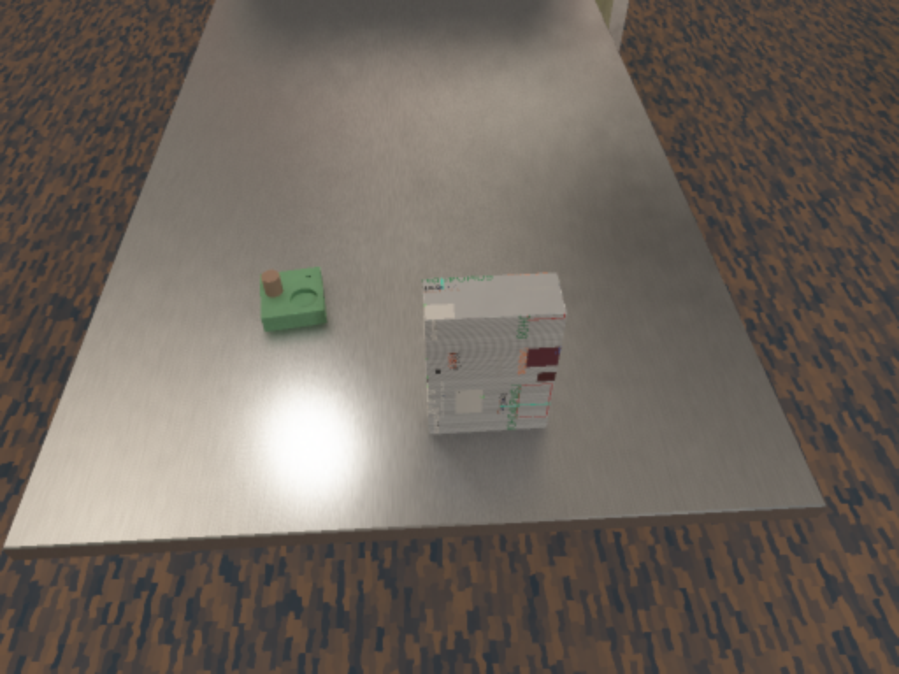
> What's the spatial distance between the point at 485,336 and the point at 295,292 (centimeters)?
35 centimeters
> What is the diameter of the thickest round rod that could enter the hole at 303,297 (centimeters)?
4 centimeters
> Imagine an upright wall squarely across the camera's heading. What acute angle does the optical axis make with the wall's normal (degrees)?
48°
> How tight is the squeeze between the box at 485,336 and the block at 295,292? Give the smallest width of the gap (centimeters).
18 centimeters
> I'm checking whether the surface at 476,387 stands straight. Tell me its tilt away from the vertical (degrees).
0°
